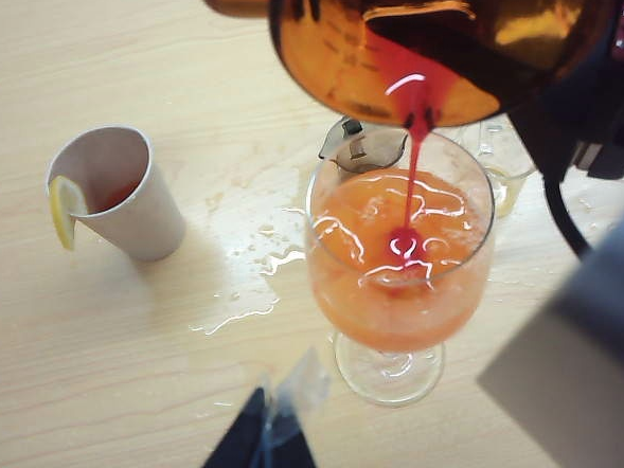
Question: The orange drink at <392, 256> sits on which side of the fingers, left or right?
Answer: Right!

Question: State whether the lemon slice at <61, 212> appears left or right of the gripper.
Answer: Left!

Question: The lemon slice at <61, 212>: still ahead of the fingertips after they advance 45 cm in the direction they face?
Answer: No

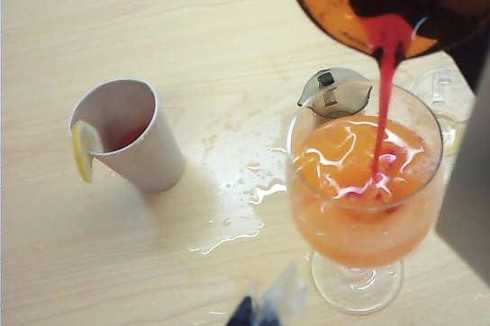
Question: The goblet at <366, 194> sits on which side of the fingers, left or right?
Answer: Right!

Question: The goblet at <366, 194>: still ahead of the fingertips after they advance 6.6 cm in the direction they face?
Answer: Yes

